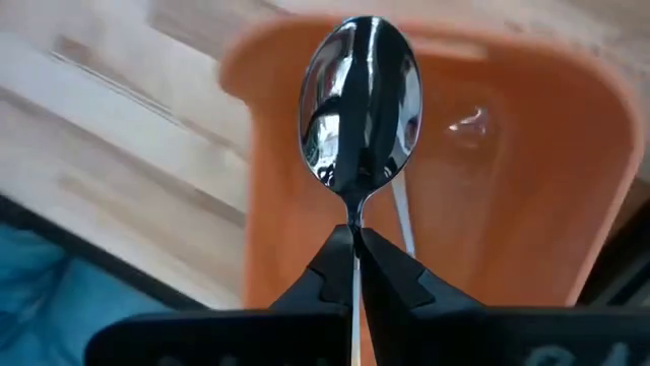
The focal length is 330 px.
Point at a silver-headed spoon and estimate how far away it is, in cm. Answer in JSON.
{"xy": [361, 102], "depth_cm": 9.4}
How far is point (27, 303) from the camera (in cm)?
31.8
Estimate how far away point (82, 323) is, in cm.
30.9
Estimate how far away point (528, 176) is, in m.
0.175
